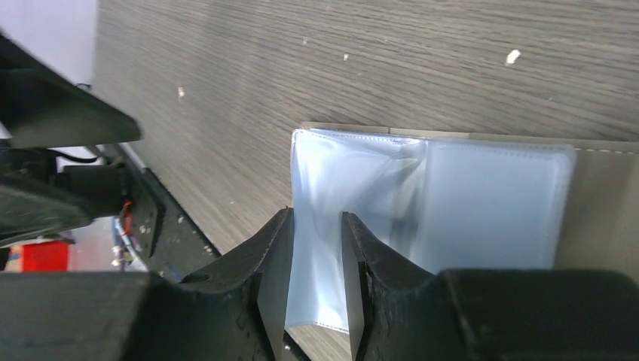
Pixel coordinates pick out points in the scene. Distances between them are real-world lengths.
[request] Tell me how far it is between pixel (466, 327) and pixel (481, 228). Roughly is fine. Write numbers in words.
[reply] four inches
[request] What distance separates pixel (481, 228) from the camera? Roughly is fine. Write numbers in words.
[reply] five inches
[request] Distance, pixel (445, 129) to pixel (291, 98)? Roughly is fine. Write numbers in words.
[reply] four inches
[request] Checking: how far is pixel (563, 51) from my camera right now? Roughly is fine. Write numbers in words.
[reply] four inches
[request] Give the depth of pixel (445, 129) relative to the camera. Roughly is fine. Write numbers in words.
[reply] five inches
